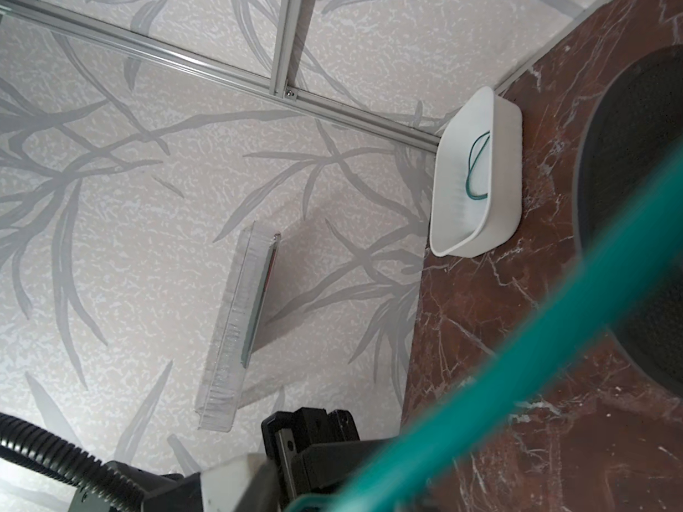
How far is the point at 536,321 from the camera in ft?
0.24

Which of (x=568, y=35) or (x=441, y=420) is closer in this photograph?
(x=441, y=420)

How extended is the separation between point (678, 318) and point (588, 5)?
0.51m

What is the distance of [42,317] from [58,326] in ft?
0.10

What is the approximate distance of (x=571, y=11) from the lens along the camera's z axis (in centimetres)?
55.6

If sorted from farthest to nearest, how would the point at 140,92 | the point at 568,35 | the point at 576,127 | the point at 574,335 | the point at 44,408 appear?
the point at 140,92
the point at 44,408
the point at 568,35
the point at 576,127
the point at 574,335

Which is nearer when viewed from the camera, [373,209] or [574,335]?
[574,335]

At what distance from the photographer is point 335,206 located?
858 millimetres

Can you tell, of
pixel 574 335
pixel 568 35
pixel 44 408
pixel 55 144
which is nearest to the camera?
pixel 574 335

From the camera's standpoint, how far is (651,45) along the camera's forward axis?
0.41 m

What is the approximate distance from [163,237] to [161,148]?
17.7 cm

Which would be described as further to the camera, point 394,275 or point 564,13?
point 394,275

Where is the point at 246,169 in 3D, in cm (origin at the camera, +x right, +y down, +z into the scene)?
(-21.0, -17.5, 81.6)

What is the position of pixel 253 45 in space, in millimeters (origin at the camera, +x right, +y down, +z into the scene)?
(-174, -387, 737)

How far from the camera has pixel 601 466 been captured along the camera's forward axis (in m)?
0.36

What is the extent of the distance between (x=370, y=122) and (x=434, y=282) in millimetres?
382

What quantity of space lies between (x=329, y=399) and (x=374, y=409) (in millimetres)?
103

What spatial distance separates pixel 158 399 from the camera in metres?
0.71

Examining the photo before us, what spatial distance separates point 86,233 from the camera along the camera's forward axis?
2.354 ft

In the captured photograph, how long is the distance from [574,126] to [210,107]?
68.2 cm

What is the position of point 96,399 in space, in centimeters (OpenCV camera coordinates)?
(-46.2, 25.3, 68.5)

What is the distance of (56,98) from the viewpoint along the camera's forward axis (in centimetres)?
73.5

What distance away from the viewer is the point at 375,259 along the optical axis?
2.841 ft
